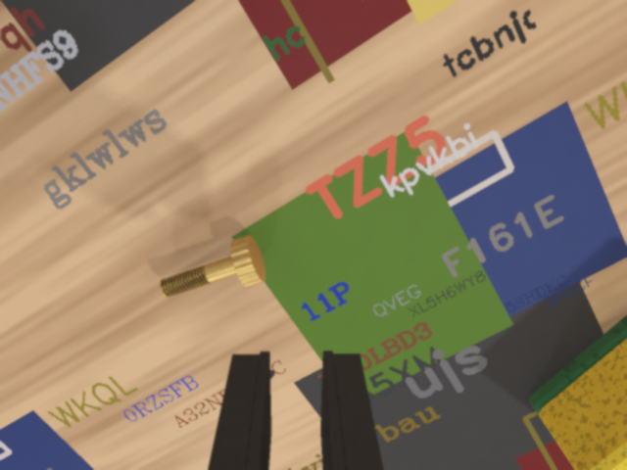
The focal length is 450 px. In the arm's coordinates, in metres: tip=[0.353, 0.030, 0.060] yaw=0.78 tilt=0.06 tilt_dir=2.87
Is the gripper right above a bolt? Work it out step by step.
Bolt: at (239, 264)
Spot straight below the gripper: (302, 268)
Gap right in the image ≈ -0.017 m
Gap up in the image ≈ 0.007 m
Image right, in the arm's axes = (cos(yaw), sin(yaw)) = (cos(0.78), sin(0.78)) = (0.711, 0.703)
Image up, in the arm's axes = (-sin(yaw), cos(yaw)) = (-0.703, 0.711)
Move = gap right · image right + gap up · image up = -0.017 · (0.711, 0.703) + 0.007 · (-0.703, 0.711) = (-0.017, -0.007) m
Target = tip + move = (0.353, 0.030) + (-0.017, -0.007) = (0.336, 0.023) m
Distance to move = √((-0.017)² + (-0.007)²) = 0.018 m
Lined up (within 0.02 m)? 0.018 < 0.02, so yes
